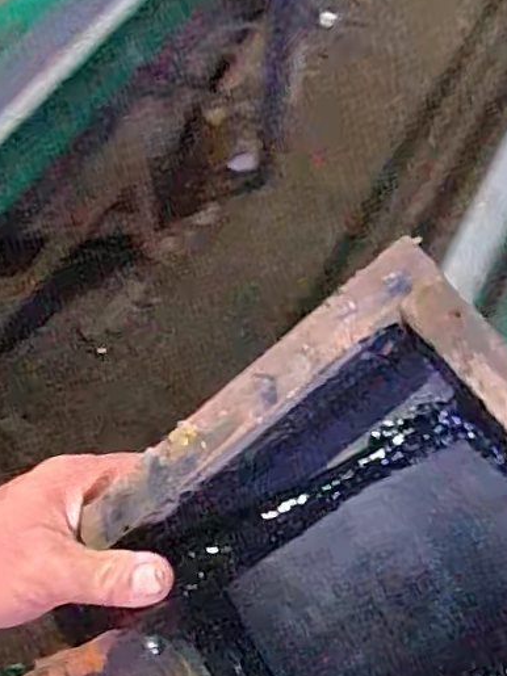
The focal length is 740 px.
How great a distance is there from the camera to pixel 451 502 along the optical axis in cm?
34.8

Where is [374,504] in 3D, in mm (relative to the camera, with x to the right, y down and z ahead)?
(59, 82, 357)

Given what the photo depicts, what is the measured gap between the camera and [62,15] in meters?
0.87

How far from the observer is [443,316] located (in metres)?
0.33

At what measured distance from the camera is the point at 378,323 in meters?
0.34

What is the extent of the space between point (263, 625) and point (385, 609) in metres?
0.06

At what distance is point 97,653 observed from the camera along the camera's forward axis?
0.33m

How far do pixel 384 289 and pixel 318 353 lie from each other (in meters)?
0.04

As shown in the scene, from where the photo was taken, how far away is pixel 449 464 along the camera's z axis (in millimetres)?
350

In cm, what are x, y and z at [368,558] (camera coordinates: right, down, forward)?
(5.6, 10.8, 35.3)

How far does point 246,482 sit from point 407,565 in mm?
88

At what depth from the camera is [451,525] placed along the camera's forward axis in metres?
0.35

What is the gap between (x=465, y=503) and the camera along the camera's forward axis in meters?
0.35

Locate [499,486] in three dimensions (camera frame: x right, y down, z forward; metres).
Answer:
(0.114, 0.070, 0.342)

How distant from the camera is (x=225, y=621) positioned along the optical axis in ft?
1.15

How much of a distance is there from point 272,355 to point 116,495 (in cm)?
10.0
